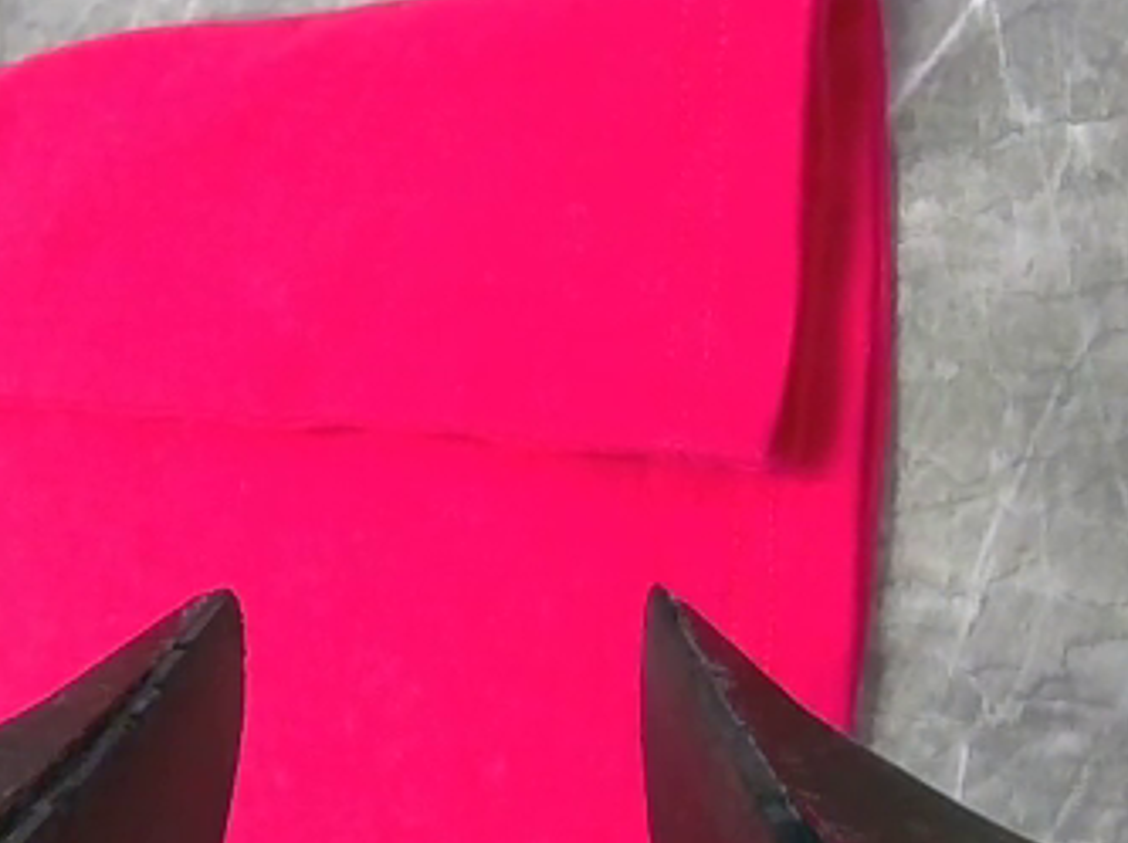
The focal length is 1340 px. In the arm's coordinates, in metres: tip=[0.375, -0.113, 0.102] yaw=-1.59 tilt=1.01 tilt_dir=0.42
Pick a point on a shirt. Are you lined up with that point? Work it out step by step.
Shirt: pixel (221, 238)
Spot straight below the gripper: (752, 576)
Gap right in the picture ≈ -0.112 m
Gap up in the picture ≈ 0.065 m
Picture right, in the arm's axes = (cos(yaw), sin(yaw)) = (cos(-1.59), sin(-1.59)) = (-0.019, -1.000)
Picture up, in the arm's axes = (-sin(yaw), cos(yaw)) = (1.000, -0.019)
Move = gap right × picture right + gap up × picture up = -0.112 × (-0.019, -1.000) + 0.065 × (1.000, -0.019) = (0.067, 0.111) m
Goal = tip + move = (0.375, -0.113) + (0.067, 0.111) = (0.442, -0.002) m
Distance to move = √(0.067² + 0.111²) = 0.130 m
Lined up (within 0.02 m)? 0.130 ≥ 0.02, so no
